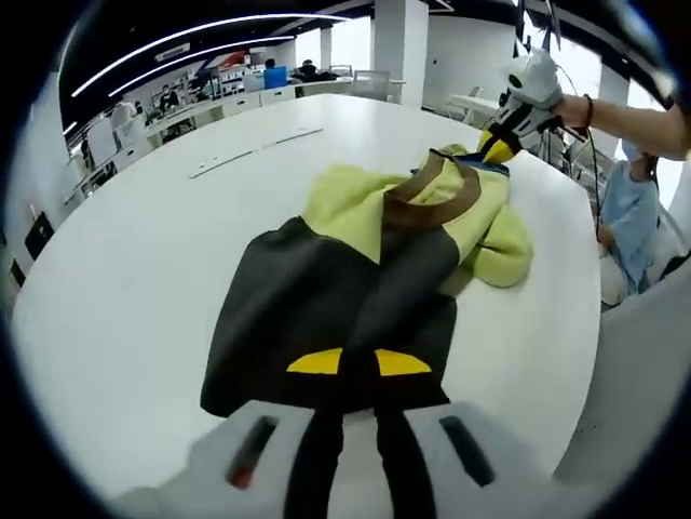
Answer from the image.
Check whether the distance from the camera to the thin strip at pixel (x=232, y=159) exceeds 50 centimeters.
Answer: Nope
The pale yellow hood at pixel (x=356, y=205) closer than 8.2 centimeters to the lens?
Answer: Nope
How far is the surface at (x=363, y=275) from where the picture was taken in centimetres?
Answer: 15.4 centimeters
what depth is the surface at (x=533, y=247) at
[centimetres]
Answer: 19.5 centimeters
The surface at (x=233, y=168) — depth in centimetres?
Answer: 31.4 centimeters
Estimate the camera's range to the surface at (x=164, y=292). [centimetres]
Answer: 14.9 centimeters
